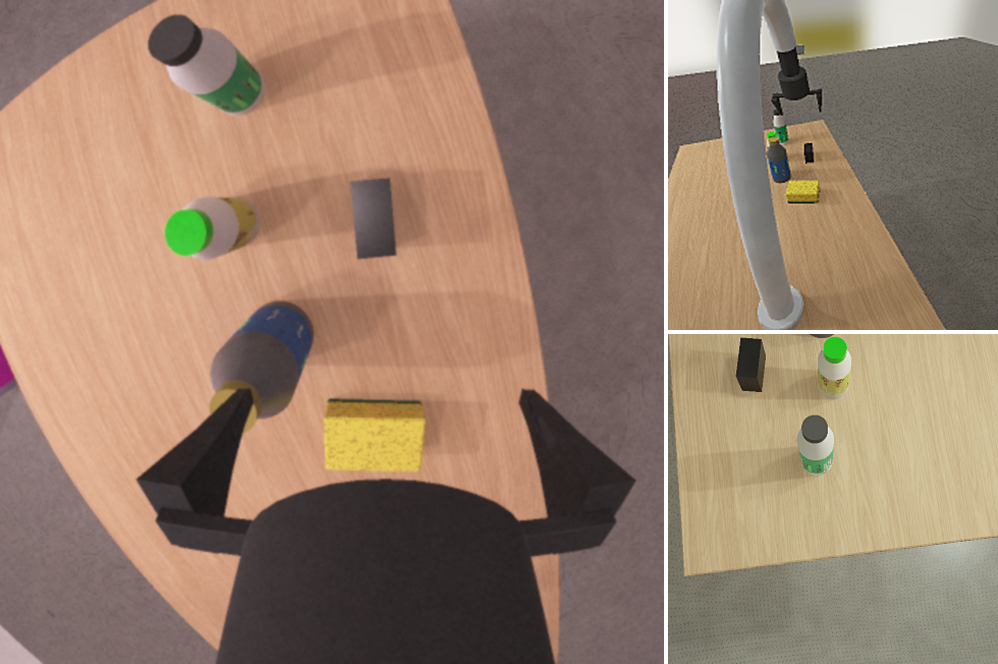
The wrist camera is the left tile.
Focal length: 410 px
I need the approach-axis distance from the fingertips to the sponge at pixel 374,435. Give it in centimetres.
14.0 cm

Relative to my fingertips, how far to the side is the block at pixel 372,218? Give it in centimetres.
Left: 1.0 cm

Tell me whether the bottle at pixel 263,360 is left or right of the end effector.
Left

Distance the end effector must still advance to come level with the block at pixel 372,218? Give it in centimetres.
17.1 cm

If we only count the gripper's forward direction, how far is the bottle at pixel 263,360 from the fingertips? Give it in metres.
0.084 m

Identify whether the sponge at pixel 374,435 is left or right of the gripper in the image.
Left

